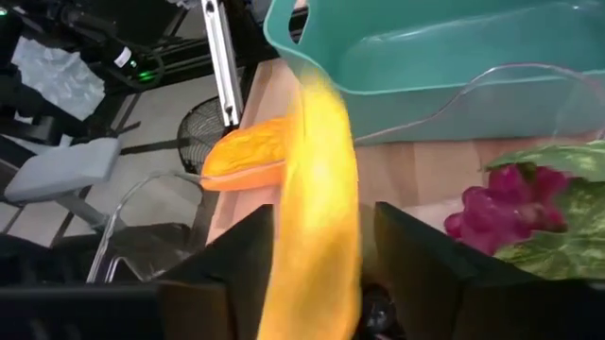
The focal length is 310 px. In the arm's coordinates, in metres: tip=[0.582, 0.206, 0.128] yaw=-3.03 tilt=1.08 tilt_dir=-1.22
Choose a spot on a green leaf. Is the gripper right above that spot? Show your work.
Green leaf: at (579, 219)
Where the gripper would land: (374, 281)
Offset right in the image ≈ 0.069 m
Offset up in the image ≈ -0.012 m, ignoring height (the point only appears above the landing spot because of the viewpoint)
Image right, in the arm's axes = (cos(yaw), sin(yaw)) = (cos(-3.03), sin(-3.03)) = (-0.994, -0.111)
Image up, in the arm's axes = (-sin(yaw), cos(yaw)) = (0.111, -0.994)
Move = offset right * image right + offset up * image up = 0.069 * (-0.994, -0.111) + (-0.012) * (0.111, -0.994) = (-0.070, 0.004) m
Goal = tip + move = (0.582, 0.206) + (-0.070, 0.004) = (0.512, 0.210) m
Length of the move = sqrt((-0.070)^2 + 0.004^2) = 0.070 m
Lined up (within 0.02 m)? 0.070 >= 0.02, so no
